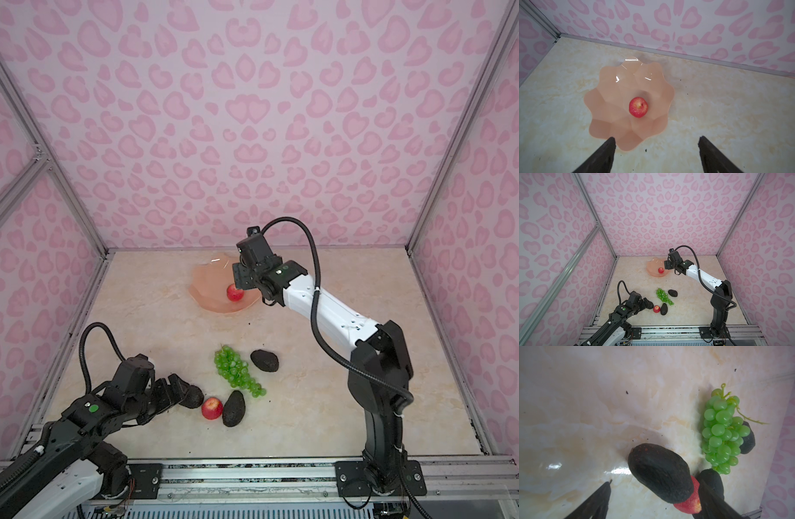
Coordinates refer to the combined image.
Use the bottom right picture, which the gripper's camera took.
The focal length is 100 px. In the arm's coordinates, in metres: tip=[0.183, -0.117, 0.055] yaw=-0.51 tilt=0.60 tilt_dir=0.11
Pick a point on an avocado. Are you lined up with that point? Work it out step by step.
Avocado: pixel (659, 473)
Going straight down, the gripper lands at: (648, 483)
Offset right in the image ≈ 0.009 m
Offset up in the image ≈ 0.010 m
Image right, in the arm's axes = (cos(yaw), sin(yaw)) = (cos(-0.51), sin(-0.51)) = (0.873, -0.488)
Image up, in the arm's axes = (-sin(yaw), cos(yaw)) = (0.488, 0.873)
Move = offset right * image right + offset up * image up = 0.009 * (0.873, -0.488) + 0.010 * (0.488, 0.873) = (0.013, 0.004) m
Goal = tip + move = (0.183, -0.117) + (0.013, 0.004) = (0.196, -0.113) m
Distance to move = sqrt(0.013^2 + 0.004^2) = 0.014 m
Lined up (within 0.02 m)? 0.014 < 0.02, so yes
